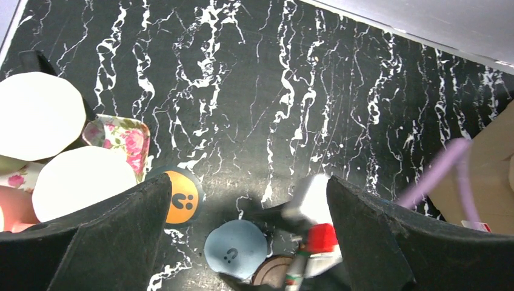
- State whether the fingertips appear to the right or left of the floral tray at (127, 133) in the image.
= right
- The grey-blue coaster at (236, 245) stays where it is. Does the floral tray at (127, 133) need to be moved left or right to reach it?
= right
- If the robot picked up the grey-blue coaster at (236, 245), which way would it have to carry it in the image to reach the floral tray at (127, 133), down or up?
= up
